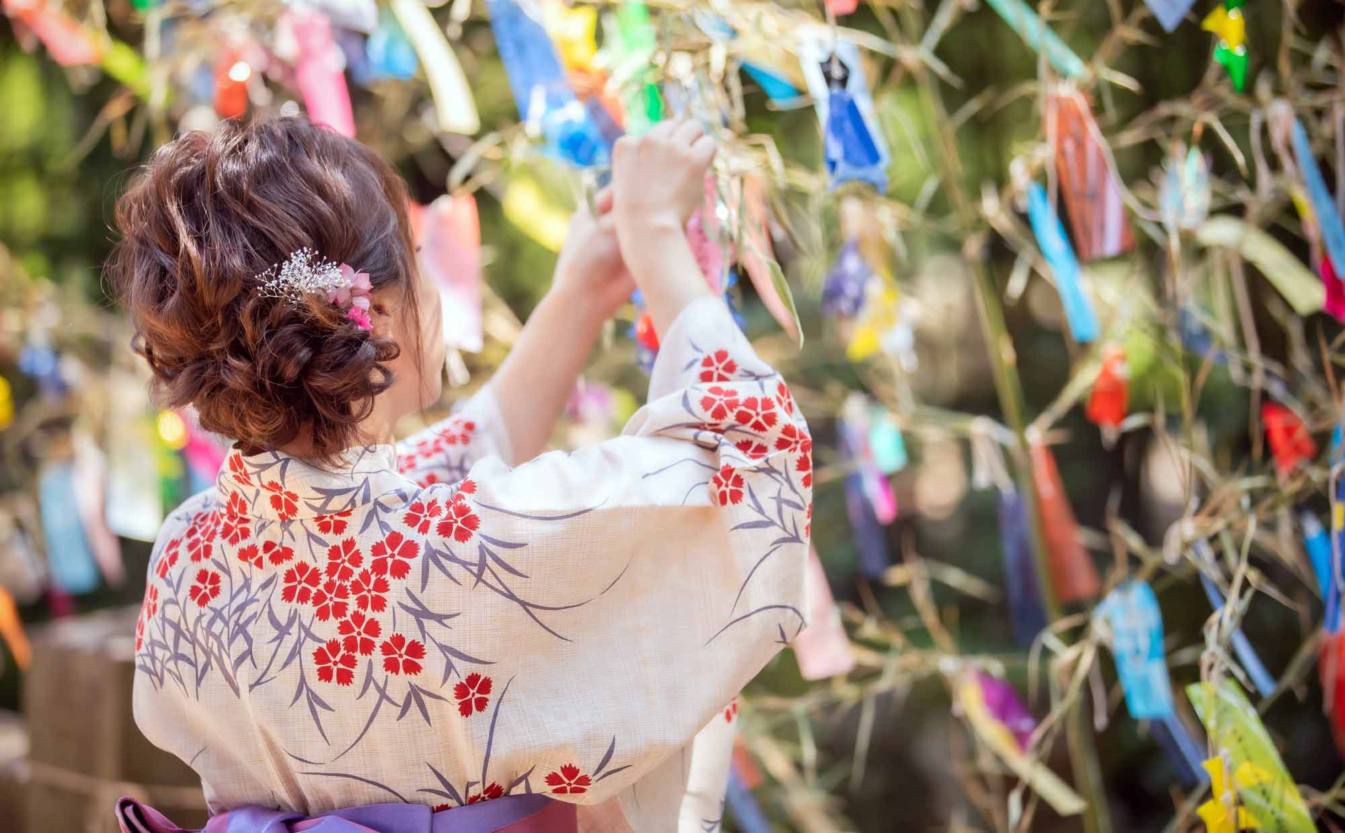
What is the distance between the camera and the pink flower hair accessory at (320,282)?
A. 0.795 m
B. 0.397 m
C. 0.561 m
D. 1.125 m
D.
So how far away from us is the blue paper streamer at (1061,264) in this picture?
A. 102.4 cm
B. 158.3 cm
B.
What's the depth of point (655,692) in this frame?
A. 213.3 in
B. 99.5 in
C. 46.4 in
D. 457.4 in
C.
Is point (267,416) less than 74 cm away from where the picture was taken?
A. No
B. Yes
A.
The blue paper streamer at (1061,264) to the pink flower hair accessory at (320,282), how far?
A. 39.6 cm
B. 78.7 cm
B.
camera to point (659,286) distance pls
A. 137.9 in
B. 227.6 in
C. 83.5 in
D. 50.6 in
D.
